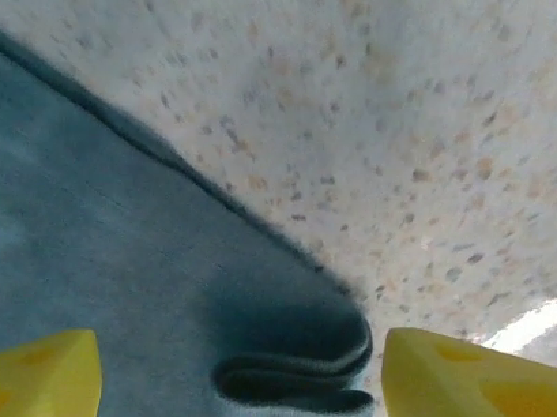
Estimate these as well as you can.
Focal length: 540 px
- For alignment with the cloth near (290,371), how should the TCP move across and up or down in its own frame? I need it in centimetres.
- 1.3 cm to the right, 3.5 cm down.
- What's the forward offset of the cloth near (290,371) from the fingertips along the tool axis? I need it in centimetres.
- 2.8 cm.
